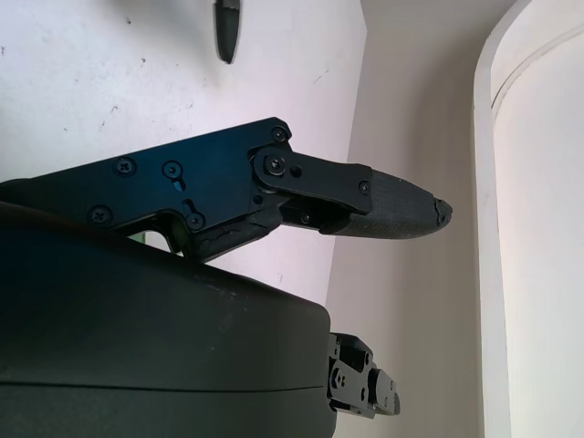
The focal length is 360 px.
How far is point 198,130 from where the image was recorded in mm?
327

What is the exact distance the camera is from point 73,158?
0.22 metres

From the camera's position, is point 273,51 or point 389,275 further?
point 389,275

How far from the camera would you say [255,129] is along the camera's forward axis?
0.301ft

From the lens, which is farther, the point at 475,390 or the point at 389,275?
the point at 389,275

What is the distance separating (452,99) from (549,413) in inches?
26.79

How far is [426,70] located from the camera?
90.8 cm

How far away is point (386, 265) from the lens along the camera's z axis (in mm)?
743

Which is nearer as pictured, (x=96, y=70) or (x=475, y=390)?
(x=96, y=70)

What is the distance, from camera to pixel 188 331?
6.2 cm

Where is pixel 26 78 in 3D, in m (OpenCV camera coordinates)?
(-0.147, -0.076, 0.191)

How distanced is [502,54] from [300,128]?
0.63 meters

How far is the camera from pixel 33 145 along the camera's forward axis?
195mm

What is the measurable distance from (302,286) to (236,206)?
50.9 cm

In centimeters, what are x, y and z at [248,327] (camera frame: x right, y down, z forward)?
(-1.0, 2.1, 7.2)

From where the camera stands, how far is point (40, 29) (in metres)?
0.20

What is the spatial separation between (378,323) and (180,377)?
69.7 centimetres

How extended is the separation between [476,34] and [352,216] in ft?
3.39

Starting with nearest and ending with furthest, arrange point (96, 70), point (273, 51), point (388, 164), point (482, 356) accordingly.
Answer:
1. point (96, 70)
2. point (273, 51)
3. point (482, 356)
4. point (388, 164)

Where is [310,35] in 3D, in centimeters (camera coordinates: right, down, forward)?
(1.8, -30.0, 57.9)

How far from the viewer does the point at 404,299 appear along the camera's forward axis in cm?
71.7

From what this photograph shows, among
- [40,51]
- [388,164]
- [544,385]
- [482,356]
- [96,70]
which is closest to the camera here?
[40,51]

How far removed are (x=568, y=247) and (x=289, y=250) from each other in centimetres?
57.4
